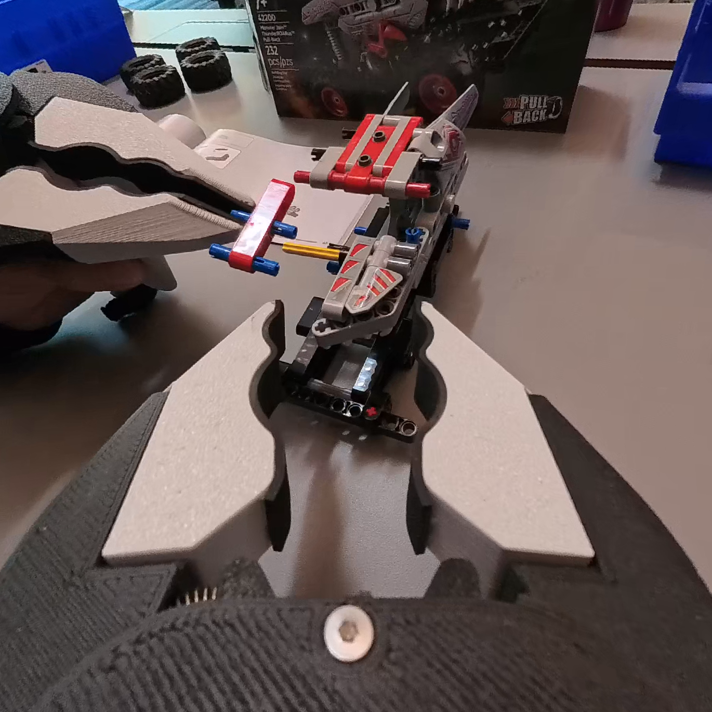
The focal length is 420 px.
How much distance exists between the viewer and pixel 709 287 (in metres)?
0.216

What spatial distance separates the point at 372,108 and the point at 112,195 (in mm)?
291

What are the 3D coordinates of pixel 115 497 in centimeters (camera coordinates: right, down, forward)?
(-4.0, 2.3, 6.9)

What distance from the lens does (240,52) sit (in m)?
0.554

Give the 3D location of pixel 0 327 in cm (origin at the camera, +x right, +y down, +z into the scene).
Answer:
(-19.3, -1.6, 22.2)

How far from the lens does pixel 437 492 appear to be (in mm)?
72

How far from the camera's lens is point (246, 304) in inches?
9.90

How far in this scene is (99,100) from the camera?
16.0 centimetres

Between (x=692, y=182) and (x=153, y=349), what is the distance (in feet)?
1.143

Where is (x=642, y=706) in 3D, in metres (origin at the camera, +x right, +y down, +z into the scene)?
(0.030, 0.037, 0.046)

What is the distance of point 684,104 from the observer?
240mm

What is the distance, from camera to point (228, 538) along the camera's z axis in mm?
66

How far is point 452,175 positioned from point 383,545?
0.157m

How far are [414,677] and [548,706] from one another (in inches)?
0.55

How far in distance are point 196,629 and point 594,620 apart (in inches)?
1.98

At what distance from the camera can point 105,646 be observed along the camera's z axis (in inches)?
1.93

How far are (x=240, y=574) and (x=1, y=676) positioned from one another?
0.028 meters

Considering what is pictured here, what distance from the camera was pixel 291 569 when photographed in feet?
0.529
